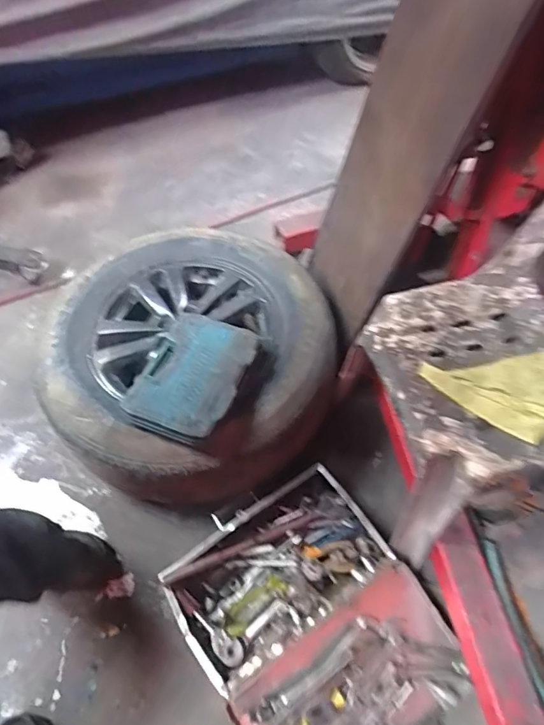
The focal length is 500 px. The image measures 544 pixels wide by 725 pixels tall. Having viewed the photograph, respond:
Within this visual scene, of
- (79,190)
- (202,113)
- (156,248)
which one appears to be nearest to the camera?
(156,248)

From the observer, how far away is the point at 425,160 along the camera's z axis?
1018mm

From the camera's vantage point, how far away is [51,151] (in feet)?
6.316

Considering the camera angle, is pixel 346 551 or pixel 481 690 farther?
pixel 346 551

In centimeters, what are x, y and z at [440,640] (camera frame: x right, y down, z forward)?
(31.9, 52.7, 94.2)

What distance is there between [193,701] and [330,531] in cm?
40.7

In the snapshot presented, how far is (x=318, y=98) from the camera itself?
2.065m

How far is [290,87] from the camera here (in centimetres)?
212.2

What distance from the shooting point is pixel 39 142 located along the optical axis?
1.939 m

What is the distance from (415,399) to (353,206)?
2.210ft

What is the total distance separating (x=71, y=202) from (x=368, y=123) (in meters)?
1.087

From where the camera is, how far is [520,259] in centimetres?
92.0

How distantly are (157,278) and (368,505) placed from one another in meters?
0.755

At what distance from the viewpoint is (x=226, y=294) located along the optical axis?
124.9 centimetres

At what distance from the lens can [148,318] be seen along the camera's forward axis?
1210 mm

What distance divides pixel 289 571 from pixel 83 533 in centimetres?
45.9

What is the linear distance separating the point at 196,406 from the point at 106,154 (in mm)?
1416

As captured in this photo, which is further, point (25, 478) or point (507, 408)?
point (25, 478)

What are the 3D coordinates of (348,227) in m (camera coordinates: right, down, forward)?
(0.208, -0.370, 1.358)

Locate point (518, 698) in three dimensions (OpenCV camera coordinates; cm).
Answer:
(39.0, 53.1, 78.5)

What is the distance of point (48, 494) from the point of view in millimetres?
1159

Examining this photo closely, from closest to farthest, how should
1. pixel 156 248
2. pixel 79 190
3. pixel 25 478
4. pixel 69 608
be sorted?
pixel 69 608 → pixel 25 478 → pixel 156 248 → pixel 79 190

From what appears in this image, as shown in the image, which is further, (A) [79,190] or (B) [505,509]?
(A) [79,190]
